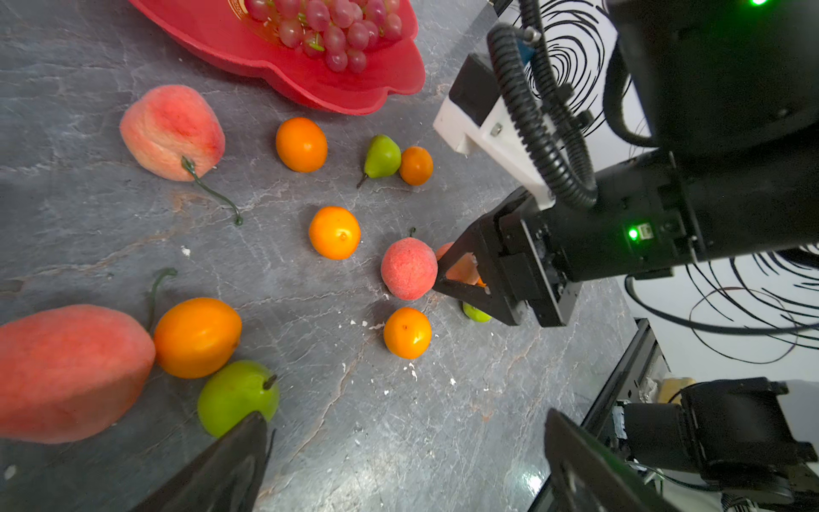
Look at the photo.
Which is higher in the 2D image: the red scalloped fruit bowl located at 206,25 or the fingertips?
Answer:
In the 2D image, the red scalloped fruit bowl located at 206,25 appears higher than the fingertips.
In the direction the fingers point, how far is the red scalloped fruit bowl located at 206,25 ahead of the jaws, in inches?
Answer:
I'd say 7.3 inches.
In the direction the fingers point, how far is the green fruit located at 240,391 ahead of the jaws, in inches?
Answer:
I'd say 0.9 inches.
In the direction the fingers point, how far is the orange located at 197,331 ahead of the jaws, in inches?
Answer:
I'd say 1.4 inches.
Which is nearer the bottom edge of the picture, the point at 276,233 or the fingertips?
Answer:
The fingertips are closer to the bottom edge than the point at 276,233.
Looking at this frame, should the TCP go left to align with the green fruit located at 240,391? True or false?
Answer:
True.
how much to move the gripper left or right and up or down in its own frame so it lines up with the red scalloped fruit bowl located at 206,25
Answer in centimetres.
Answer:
You'd move 13.6 centimetres left and 13.4 centimetres up.
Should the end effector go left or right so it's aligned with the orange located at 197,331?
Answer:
My answer: left.
